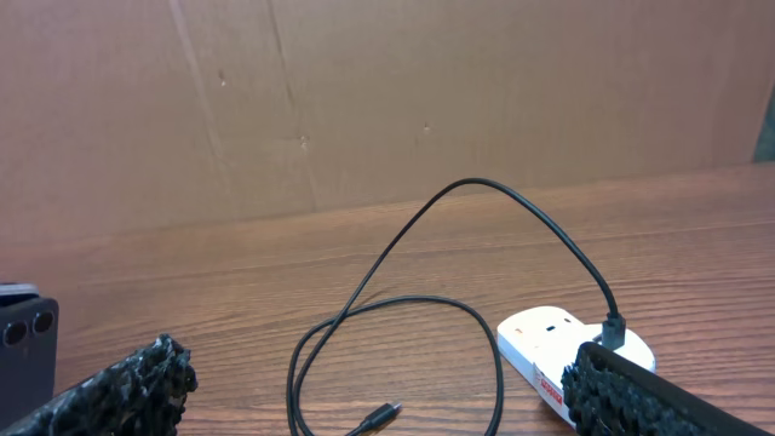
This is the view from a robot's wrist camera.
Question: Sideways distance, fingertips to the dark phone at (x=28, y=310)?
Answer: Left 213 mm.

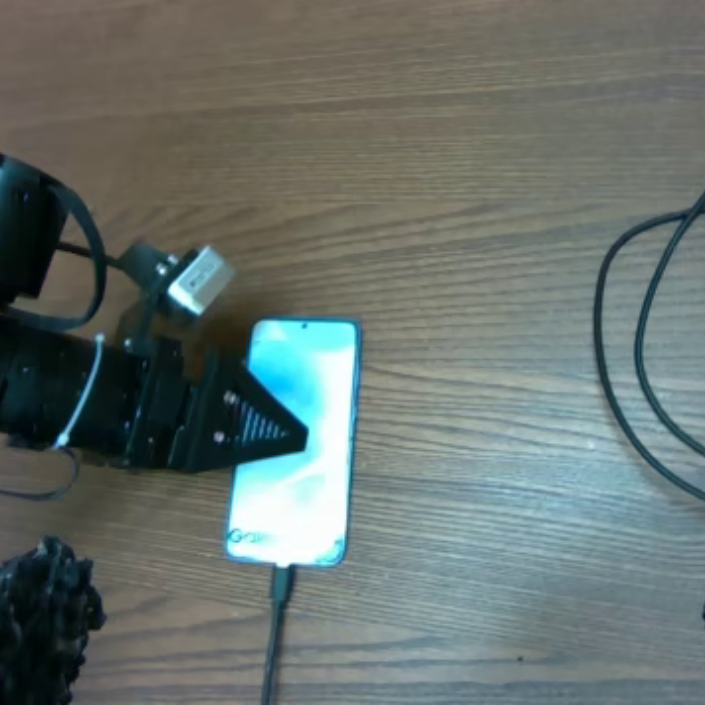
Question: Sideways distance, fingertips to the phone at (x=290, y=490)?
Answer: Left 81 mm.

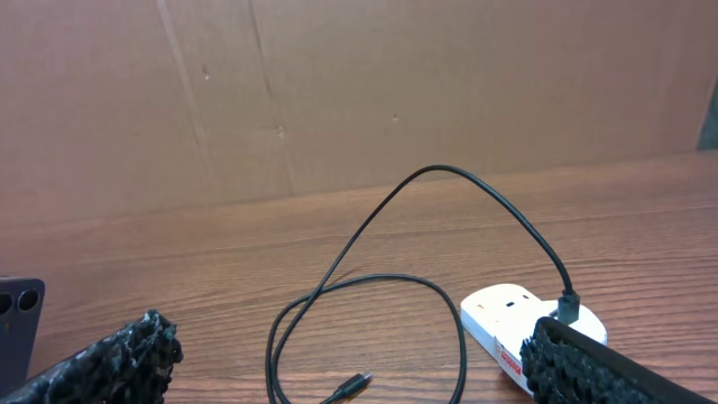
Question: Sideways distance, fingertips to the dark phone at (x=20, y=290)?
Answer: Left 211 mm.

